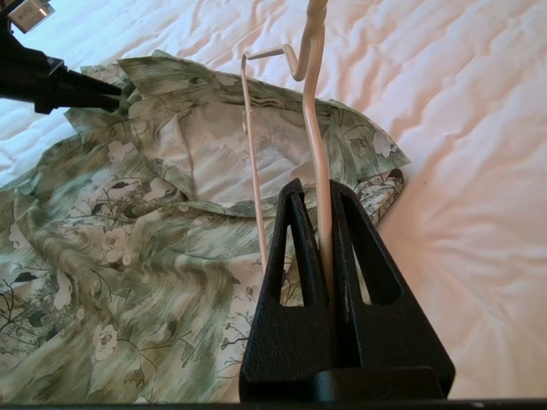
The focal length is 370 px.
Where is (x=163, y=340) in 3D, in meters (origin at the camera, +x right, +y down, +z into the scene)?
(-0.113, 0.140, 0.379)

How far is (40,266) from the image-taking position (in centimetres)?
49.5

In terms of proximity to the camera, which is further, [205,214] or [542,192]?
[205,214]

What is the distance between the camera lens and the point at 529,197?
342 millimetres

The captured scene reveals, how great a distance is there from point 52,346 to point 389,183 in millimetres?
408

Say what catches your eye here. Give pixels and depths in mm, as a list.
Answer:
- shirt (111,245): 457 mm

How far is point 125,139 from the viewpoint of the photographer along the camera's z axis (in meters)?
0.570

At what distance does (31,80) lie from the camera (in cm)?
44.2

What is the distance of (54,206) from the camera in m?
0.536

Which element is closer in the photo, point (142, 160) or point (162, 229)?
point (162, 229)

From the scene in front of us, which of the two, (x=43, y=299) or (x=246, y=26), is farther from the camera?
(x=246, y=26)

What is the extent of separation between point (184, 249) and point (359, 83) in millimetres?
303

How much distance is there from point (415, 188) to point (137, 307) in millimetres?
323

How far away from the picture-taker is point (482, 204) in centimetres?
35.4

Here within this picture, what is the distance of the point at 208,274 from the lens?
14.95 inches

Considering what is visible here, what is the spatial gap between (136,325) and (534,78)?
51.3 cm

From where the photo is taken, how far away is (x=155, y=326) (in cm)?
38.7

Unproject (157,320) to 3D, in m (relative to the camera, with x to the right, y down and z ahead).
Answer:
(-0.123, 0.123, 0.392)
